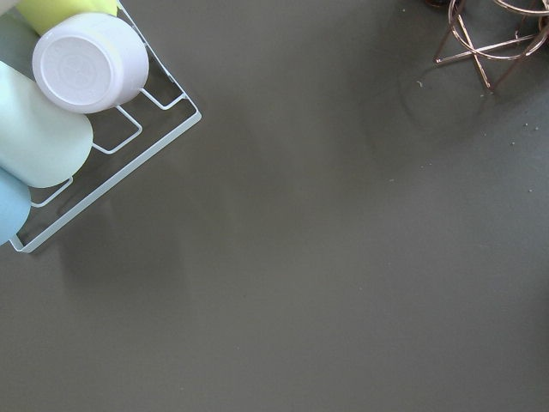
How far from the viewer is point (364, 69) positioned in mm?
414

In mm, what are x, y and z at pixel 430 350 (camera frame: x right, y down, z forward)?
(137, 126, 353)

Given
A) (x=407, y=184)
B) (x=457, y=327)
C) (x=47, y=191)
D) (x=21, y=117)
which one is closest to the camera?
(x=21, y=117)

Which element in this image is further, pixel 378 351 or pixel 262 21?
pixel 262 21

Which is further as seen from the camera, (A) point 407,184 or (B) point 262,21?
(B) point 262,21

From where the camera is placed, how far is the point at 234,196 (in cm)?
39.8

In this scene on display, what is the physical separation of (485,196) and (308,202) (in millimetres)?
166

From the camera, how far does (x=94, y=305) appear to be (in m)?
0.39

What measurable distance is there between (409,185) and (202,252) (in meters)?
0.21

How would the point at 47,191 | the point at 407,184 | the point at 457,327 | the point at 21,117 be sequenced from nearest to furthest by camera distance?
the point at 21,117, the point at 457,327, the point at 407,184, the point at 47,191

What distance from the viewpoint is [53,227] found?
0.40 meters

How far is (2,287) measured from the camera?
40.1cm

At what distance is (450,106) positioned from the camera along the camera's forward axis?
15.65 inches

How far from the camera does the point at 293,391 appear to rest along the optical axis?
35.6 cm

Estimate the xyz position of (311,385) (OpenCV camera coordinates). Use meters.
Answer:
(0.033, 0.158, 0.356)

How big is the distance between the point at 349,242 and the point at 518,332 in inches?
6.50

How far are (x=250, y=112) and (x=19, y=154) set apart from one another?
0.21m

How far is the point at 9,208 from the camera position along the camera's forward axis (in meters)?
0.31

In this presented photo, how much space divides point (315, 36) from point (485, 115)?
0.19m

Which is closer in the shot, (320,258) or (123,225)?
(320,258)

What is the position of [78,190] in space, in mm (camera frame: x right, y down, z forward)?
(-204, -18, 414)

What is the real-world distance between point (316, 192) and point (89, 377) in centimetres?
27.8

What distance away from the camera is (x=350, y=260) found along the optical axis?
0.38 meters
